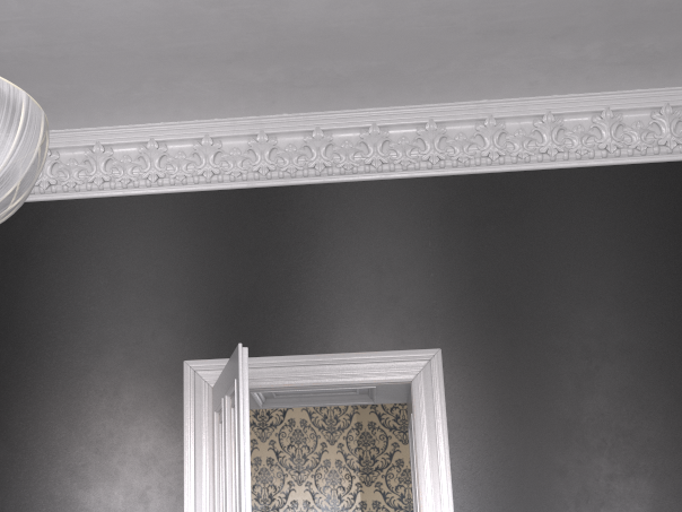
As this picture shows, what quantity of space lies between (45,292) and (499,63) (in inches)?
109

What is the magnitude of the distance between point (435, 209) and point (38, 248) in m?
2.27

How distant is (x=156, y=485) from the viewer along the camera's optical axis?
206 inches

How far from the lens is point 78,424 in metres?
5.34

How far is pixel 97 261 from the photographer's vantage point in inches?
221

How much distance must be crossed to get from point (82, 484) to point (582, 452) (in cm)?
261

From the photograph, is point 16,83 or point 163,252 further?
point 163,252

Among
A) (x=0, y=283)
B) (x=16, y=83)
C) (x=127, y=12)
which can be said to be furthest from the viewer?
(x=0, y=283)

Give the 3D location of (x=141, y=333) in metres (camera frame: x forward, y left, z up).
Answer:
(5.48, 1.11, -0.43)

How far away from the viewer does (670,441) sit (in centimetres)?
523

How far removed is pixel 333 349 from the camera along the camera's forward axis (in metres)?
5.42

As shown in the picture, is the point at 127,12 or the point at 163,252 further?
the point at 163,252

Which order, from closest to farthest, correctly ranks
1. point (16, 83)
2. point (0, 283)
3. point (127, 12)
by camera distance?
point (127, 12) → point (16, 83) → point (0, 283)

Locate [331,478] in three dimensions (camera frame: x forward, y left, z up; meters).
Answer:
(13.83, 0.14, -3.08)

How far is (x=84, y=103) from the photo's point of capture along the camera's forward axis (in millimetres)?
5433

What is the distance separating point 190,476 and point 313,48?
2.30 metres

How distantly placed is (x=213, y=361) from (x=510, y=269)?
5.54ft

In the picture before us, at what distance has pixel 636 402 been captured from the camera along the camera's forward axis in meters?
5.29

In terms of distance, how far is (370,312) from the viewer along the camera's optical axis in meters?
5.48

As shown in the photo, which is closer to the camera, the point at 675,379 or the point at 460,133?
the point at 675,379

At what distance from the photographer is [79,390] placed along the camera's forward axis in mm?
5397

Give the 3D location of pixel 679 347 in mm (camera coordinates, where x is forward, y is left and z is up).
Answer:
(5371, -1759, -479)

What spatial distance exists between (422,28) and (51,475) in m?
3.01
